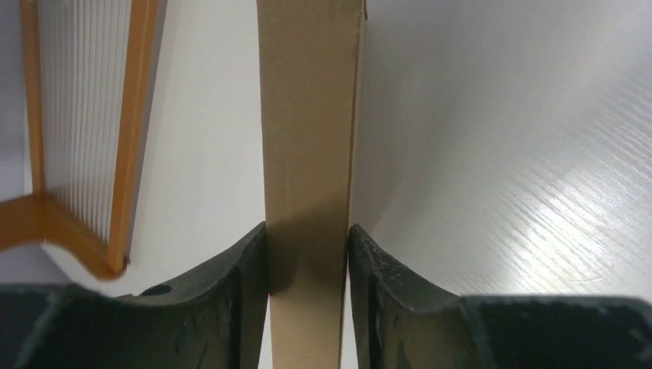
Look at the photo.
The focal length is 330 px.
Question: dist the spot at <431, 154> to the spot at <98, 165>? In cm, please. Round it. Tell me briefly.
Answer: The real-world distance between the spot at <431, 154> and the spot at <98, 165> is approximately 40 centimeters.

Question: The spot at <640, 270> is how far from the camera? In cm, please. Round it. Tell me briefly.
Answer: The spot at <640, 270> is at a depth of 18 centimeters.

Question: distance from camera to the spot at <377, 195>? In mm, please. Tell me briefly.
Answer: The spot at <377, 195> lies at roughly 247 millimeters from the camera.

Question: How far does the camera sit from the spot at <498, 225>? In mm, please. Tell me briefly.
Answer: Relative to the camera, the spot at <498, 225> sits at a depth of 213 millimeters.

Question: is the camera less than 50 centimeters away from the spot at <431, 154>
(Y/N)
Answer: Y

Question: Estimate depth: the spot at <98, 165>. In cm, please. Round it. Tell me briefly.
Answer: Relative to the camera, the spot at <98, 165> sits at a depth of 41 centimeters.

